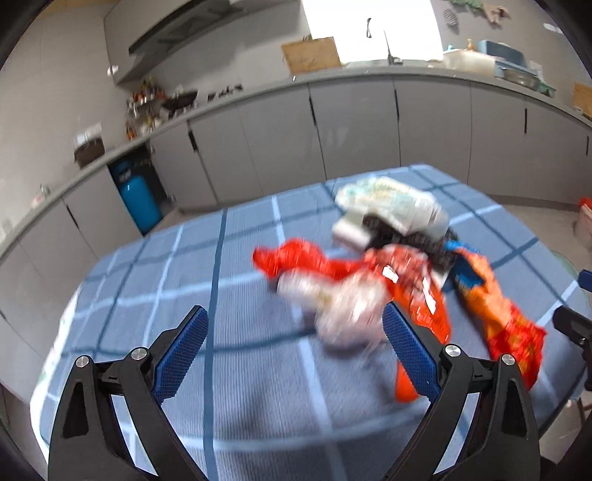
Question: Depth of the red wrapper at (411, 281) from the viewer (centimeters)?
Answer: 19.2

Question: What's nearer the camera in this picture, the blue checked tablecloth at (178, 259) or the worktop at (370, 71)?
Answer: blue checked tablecloth

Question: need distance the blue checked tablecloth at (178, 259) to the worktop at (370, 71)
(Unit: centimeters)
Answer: 108.8

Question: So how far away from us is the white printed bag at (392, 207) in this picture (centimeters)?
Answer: 22.3

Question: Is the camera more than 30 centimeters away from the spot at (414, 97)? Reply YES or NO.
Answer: YES.

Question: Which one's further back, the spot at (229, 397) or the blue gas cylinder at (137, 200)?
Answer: blue gas cylinder at (137, 200)

